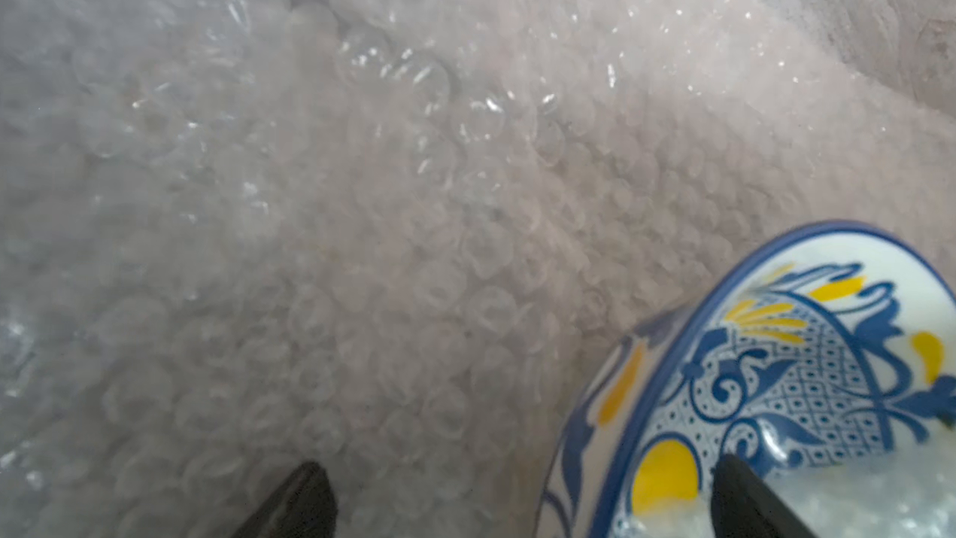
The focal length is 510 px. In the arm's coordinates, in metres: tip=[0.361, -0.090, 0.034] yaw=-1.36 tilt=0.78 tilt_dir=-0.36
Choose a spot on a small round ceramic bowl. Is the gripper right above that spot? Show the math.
Small round ceramic bowl: at (821, 364)
Where the gripper would land: (521, 481)
Gap right in the image ≈ 0.079 m
Gap up in the image ≈ 0.016 m
Image right, in the arm's axes = (cos(yaw), sin(yaw)) = (cos(-1.36), sin(-1.36)) = (0.209, -0.978)
Image up, in the arm's axes = (-sin(yaw), cos(yaw)) = (0.978, 0.209)
Move = gap right × image right + gap up × image up = 0.079 × (0.209, -0.978) + 0.016 × (0.978, 0.209) = (0.032, -0.074) m
New position = tip + move = (0.361, -0.090) + (0.032, -0.074) = (0.393, -0.164) m
Distance to move = √(0.032² + (-0.074)²) = 0.081 m
Lined up (within 0.02 m)? 0.081 ≥ 0.02, so no
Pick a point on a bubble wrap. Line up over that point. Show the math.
Bubble wrap: at (289, 113)
Where the gripper would land: (521, 481)
Gap right in the image ≈ -0.043 m
Gap up in the image ≈ 0.066 m
Image right, in the arm's axes = (cos(yaw), sin(yaw)) = (cos(-1.36), sin(-1.36)) = (0.209, -0.978)
Image up, in the arm's axes = (-sin(yaw), cos(yaw)) = (0.978, 0.209)
Move = gap right × image right + gap up × image up = -0.043 × (0.209, -0.978) + 0.066 × (0.978, 0.209) = (0.056, 0.056) m
New position = tip + move = (0.361, -0.090) + (0.056, 0.056) = (0.417, -0.034) m
Distance to move = √(0.056² + 0.056²) = 0.079 m
Lined up before the move (within 0.02 m)? 0.079 ≥ 0.02, so no
